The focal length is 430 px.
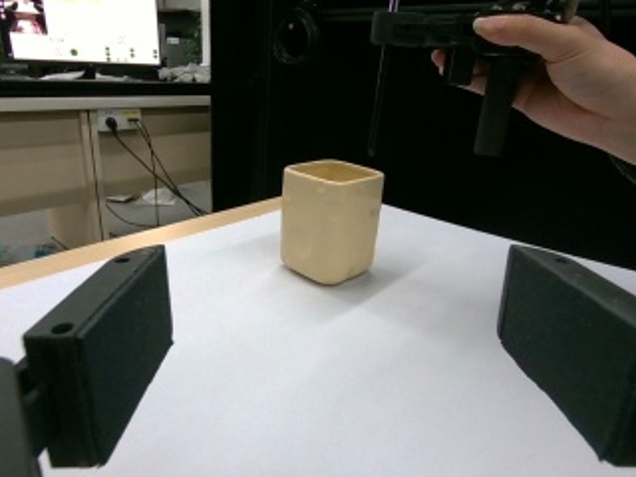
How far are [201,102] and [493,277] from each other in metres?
1.545

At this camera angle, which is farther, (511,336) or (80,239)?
(80,239)

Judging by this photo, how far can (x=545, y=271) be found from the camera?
0.089m

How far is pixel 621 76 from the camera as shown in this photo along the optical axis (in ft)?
0.990

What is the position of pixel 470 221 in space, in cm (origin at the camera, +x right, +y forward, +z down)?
(41.0, 118.1, -4.6)

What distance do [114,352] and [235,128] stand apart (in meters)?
1.513

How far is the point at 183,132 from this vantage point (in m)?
1.761

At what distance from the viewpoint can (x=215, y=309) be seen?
382mm

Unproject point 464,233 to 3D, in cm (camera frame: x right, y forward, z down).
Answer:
(20.9, 62.7, -0.7)

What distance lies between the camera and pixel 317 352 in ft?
1.104

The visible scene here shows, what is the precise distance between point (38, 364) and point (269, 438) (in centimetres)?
21.7

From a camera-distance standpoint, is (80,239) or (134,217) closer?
(80,239)

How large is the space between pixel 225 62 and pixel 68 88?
0.517m

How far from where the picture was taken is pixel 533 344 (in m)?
0.093

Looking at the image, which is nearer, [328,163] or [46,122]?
[328,163]

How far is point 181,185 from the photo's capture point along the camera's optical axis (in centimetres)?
185.3

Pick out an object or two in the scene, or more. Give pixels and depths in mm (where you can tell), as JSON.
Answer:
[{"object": "cup", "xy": [330, 221], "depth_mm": 407}, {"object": "thin brush handle", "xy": [378, 102]}]

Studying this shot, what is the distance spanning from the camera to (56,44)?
163.3 centimetres
